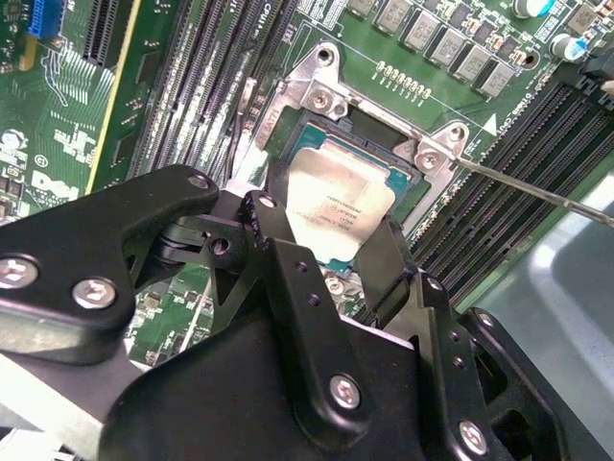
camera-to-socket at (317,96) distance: 13.2 centimeters.
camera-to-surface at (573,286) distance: 14.8 centimeters.
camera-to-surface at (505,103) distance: 13.7 centimeters.
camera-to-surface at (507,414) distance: 9.6 centimeters.
